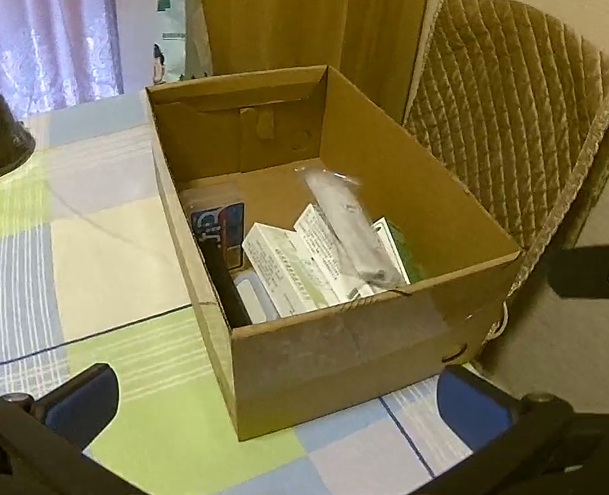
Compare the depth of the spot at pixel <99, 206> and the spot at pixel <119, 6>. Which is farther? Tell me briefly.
The spot at pixel <119, 6> lies farther out.
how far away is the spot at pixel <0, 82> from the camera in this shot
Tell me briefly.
Looks like 1301mm.
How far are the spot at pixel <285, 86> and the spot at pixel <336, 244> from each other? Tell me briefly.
About 235mm, straight-line.
